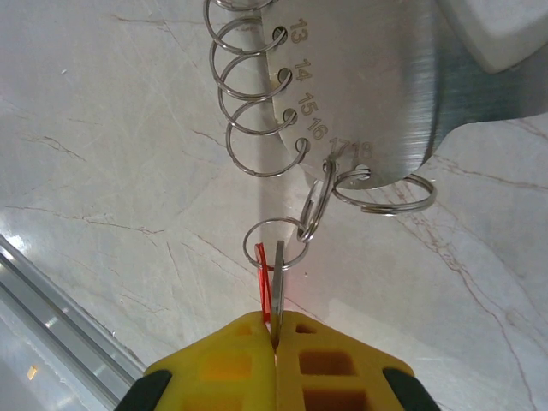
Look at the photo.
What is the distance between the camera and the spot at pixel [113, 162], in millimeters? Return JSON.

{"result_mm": 142}

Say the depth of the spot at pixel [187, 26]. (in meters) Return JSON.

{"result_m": 0.105}

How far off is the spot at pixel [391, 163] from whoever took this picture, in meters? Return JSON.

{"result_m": 0.085}

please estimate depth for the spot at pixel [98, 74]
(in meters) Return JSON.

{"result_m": 0.131}

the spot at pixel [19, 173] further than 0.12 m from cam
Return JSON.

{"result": true}

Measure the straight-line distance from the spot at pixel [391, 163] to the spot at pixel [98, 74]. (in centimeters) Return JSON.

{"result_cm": 11.6}

